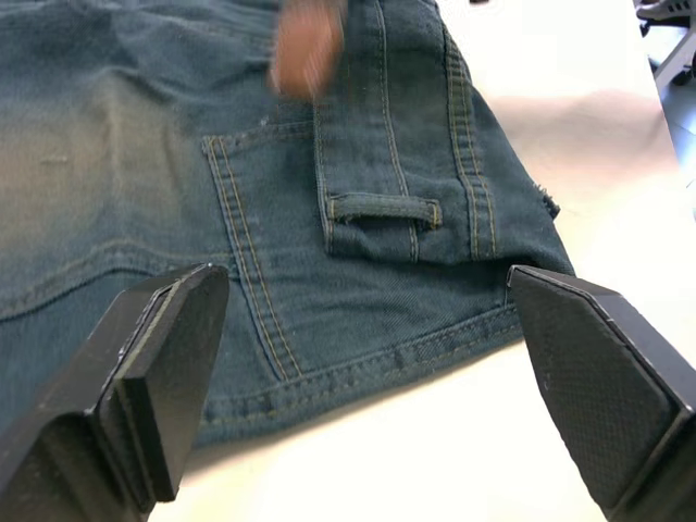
- Range to pixel (x=484, y=390)?
- about 0.182 meters
- what is distance between pixel (x=484, y=390) and pixel (x=476, y=430)
- about 0.017 meters
- Which is nearest the camera out of pixel (x=476, y=430) and pixel (x=339, y=156)?
- pixel (x=476, y=430)
- Check: pixel (x=165, y=46) nearer than 0.6 meters to camera?
- yes
- In terms of distance to the camera, which is greater: pixel (x=530, y=73) or pixel (x=644, y=323)?
- pixel (x=530, y=73)
